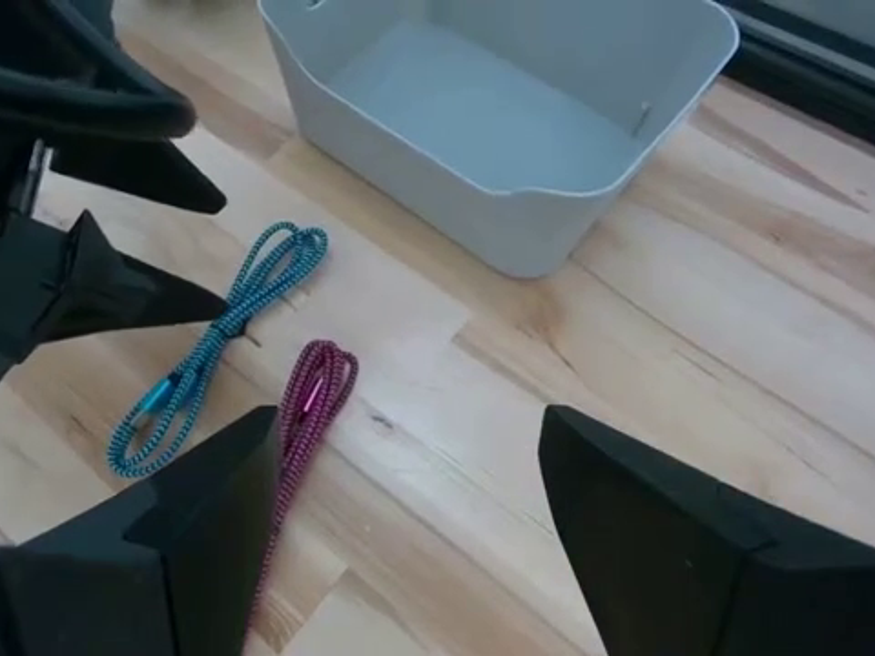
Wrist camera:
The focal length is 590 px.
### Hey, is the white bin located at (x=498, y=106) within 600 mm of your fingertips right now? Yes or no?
yes

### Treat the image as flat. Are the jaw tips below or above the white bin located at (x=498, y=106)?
below

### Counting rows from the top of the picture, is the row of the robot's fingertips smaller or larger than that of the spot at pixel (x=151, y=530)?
smaller

